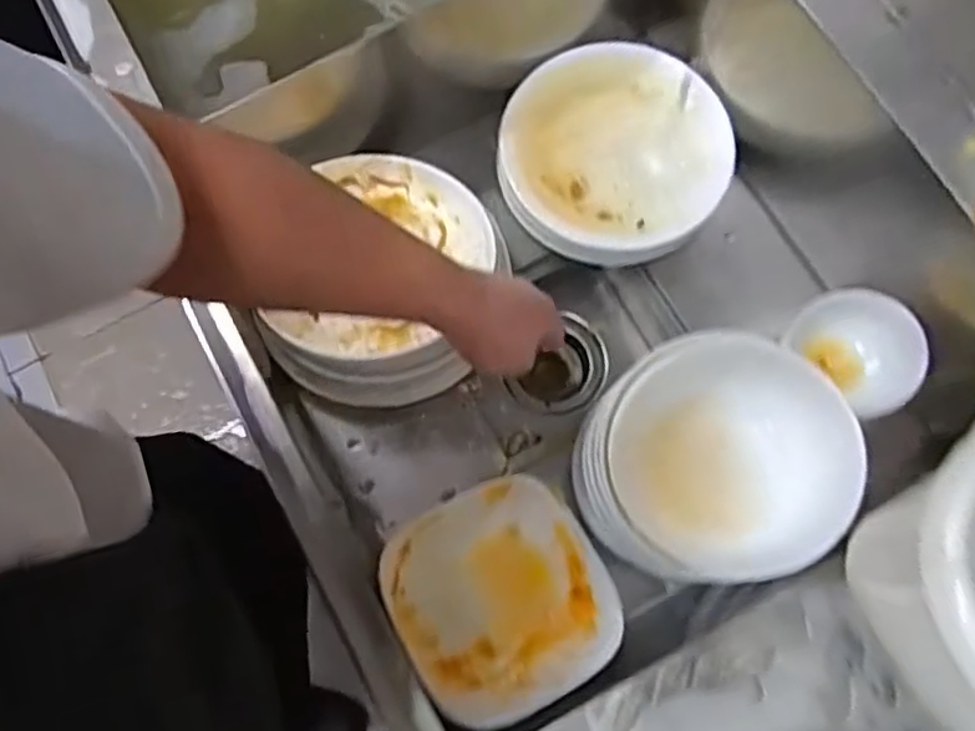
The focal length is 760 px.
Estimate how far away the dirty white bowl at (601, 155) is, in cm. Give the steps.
Opposite edges: (495, 155), (736, 155)
Physical size ≈ 24.9 cm
Apparent size = 736 − 495 = 241 px
Depth = focal length × physical size ÷ apparent size = 760 × 24.9 ÷ 241 = 78.5 cm
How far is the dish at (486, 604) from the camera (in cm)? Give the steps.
Opposite edges: (441, 502), (551, 707)
Physical size ≈ 17.6 cm
Apparent size = √((551 − 441)² + (707 − 502)²) = 233 px
Depth = focal length × physical size ÷ apparent size = 760 × 17.6 ÷ 233 = 57.4 cm
